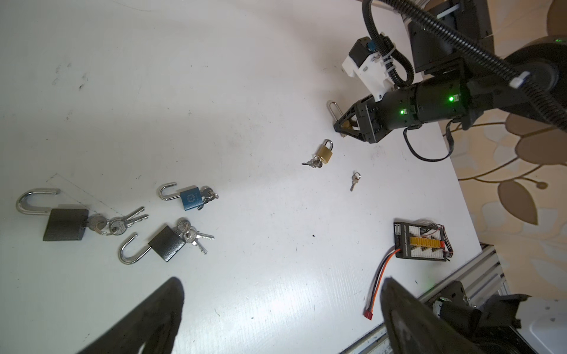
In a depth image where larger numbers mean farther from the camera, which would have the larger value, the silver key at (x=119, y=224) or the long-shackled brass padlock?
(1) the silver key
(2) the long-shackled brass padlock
(2)

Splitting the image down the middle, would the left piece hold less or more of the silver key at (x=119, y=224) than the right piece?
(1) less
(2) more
(2)

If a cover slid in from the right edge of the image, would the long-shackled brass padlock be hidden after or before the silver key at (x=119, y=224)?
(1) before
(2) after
(1)

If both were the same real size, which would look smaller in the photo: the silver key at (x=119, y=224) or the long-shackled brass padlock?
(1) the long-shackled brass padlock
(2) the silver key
(1)

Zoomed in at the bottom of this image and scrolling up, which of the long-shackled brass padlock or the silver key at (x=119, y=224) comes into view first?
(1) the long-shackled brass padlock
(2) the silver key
(2)

